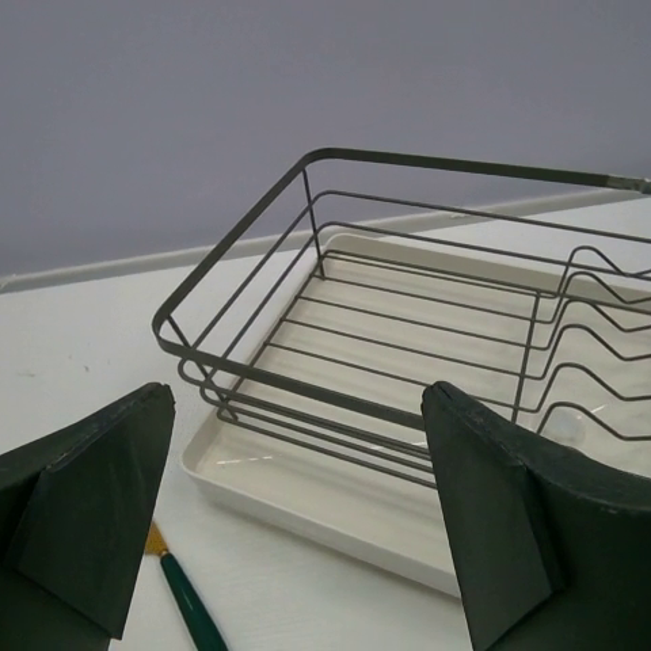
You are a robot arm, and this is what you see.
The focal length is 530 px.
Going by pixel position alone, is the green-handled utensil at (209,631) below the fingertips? Yes.
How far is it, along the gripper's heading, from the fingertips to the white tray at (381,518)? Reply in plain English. Around 0.038 meters forward.
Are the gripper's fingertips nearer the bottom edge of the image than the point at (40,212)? Yes.
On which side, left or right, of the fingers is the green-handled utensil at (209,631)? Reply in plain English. I'd say left.
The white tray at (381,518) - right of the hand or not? yes
